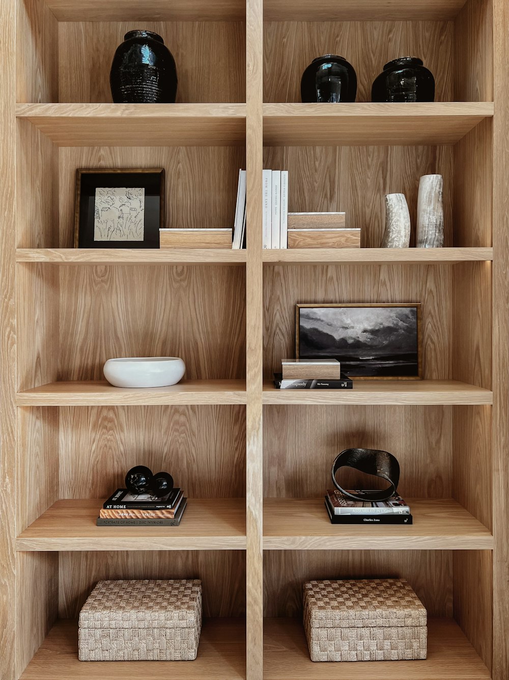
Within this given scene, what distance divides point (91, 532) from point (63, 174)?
1234mm

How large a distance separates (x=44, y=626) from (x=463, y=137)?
2.18 m

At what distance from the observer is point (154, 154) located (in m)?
1.91

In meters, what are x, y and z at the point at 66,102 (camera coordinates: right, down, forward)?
(-0.68, -0.86, 1.92)

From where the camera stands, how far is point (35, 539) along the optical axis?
1.57m

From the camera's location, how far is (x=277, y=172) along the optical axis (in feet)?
5.45

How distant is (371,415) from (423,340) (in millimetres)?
333

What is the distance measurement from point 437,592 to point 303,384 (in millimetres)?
971

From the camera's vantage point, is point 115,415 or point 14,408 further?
point 115,415

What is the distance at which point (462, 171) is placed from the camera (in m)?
1.84

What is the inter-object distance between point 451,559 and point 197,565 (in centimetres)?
92

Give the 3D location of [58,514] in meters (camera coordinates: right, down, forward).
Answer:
(-0.65, 0.58, 1.77)

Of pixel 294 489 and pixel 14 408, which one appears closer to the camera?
pixel 14 408

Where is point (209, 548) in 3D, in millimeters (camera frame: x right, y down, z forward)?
(-131, 615, 1562)

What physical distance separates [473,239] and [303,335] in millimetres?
646

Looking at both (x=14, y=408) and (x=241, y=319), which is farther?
(x=241, y=319)

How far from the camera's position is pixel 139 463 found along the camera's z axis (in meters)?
1.92

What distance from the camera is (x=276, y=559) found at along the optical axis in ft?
6.25

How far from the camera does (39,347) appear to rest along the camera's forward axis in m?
1.76

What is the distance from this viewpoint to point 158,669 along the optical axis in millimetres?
1607

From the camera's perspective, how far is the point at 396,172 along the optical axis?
6.27 ft
